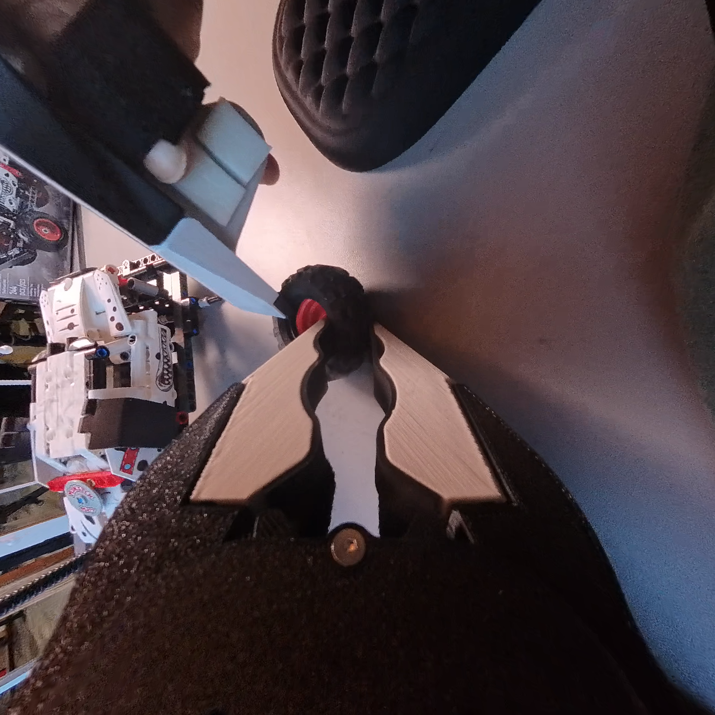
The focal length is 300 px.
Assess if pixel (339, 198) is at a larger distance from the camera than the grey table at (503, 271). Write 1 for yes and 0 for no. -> 1
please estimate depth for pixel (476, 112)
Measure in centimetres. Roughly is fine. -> about 12cm
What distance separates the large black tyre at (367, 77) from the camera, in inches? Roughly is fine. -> about 5in
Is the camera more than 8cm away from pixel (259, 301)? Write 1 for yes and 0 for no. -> 1
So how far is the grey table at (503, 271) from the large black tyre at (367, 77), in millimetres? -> about 103mm
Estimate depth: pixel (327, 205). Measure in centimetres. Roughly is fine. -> about 17cm
